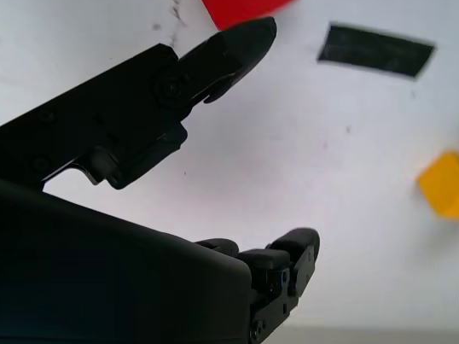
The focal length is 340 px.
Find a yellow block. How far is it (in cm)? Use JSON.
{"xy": [454, 184], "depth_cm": 30.7}
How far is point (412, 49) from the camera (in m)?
0.244
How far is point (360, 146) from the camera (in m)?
0.317
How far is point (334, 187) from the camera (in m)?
0.362
